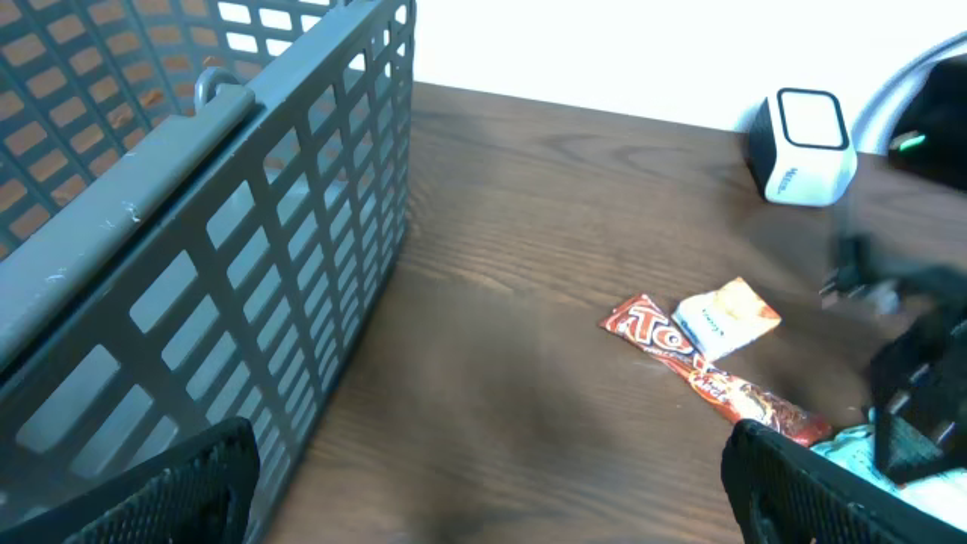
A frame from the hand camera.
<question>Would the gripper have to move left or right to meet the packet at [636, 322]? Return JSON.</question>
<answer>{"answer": "right"}</answer>
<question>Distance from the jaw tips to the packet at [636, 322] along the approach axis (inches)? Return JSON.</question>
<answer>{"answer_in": 11.0}</answer>
